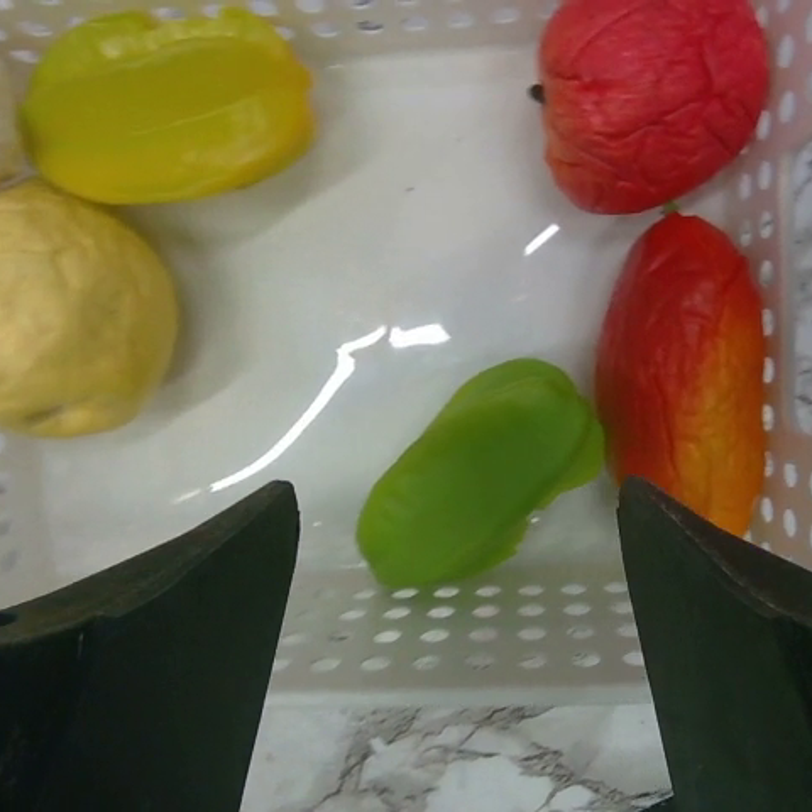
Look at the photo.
[INFO] the basket located at (447, 650) lateral position vs fingertips: 0.5 cm to the left
